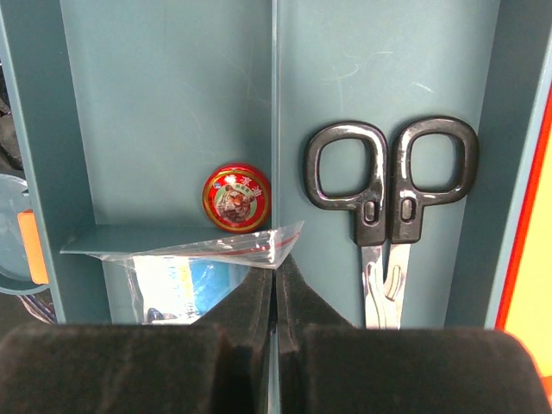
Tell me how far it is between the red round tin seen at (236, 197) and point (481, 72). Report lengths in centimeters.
10 cm
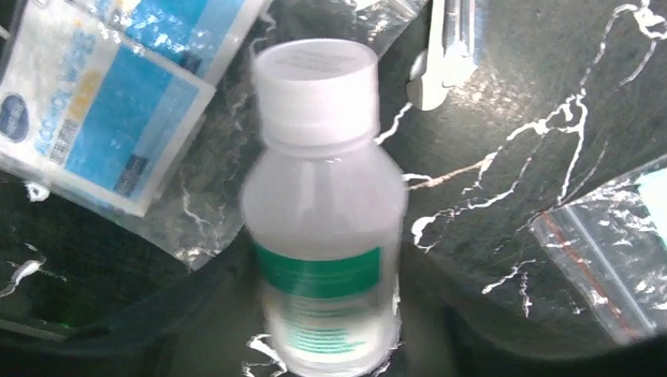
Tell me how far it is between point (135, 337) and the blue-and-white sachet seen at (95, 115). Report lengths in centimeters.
8 cm
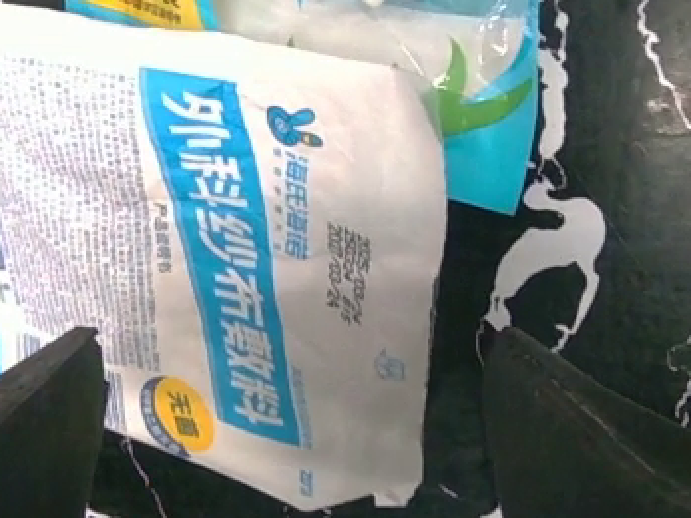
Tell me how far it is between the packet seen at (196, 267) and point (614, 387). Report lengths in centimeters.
9 cm
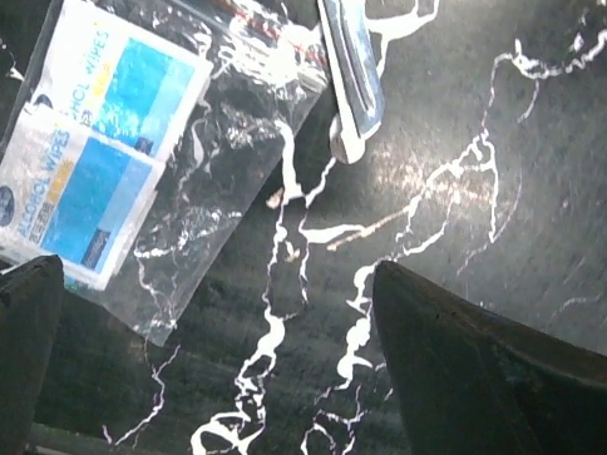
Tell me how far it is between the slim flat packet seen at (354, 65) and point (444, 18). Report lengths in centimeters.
3 cm
